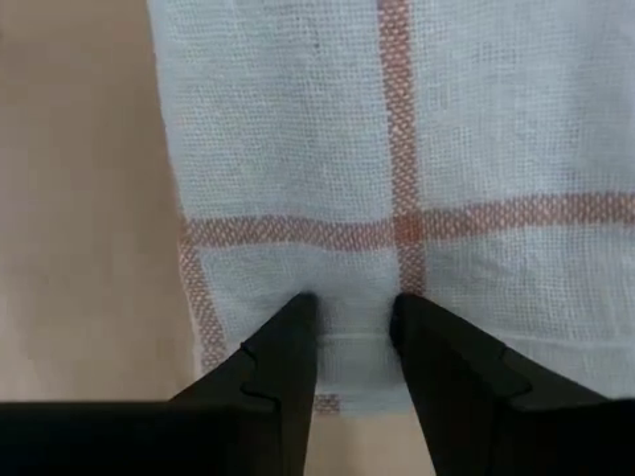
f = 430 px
[INFO] farther from lens, the spot at column 446, row 159 or the spot at column 11, row 454: spot at column 446, row 159
[INFO] lens-to-spot at column 541, row 171 distance (centimeters): 9.3
[INFO] the spot at column 263, row 226 distance from lens (centimeters): 10.0
[INFO] the spot at column 327, row 402 camera distance (centimeters): 11.3
[INFO] the spot at column 475, row 345 distance from viewpoint (centimeters): 7.4
[INFO] the spot at column 76, row 27 range from camera (centimeters): 8.4
